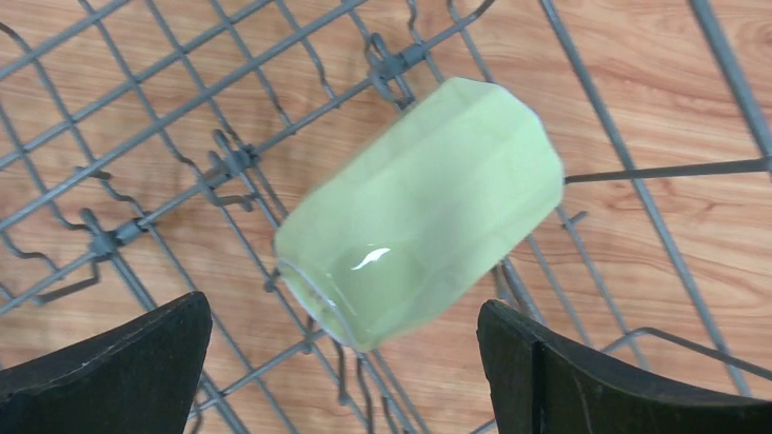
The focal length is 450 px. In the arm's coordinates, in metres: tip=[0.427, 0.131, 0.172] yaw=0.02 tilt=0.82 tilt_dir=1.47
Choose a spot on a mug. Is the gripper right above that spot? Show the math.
Mug: at (402, 229)
Going straight down, the gripper lands at: (335, 288)
Offset right in the image ≈ 0.027 m
Offset up in the image ≈ 0.024 m
Image right, in the arm's axes = (cos(yaw), sin(yaw)) = (cos(0.02), sin(0.02)) = (1.000, 0.020)
Image up, in the arm's axes = (-sin(yaw), cos(yaw)) = (-0.020, 1.000)
Move = offset right · image right + offset up · image up = 0.027 · (1.000, 0.020) + 0.024 · (-0.020, 1.000) = (0.027, 0.025) m
New position = tip + move = (0.427, 0.131) + (0.027, 0.025) = (0.454, 0.156) m
Distance to move = √(0.027² + 0.025²) = 0.037 m
Lined up (within 0.02 m)? 0.037 ≥ 0.02, so no
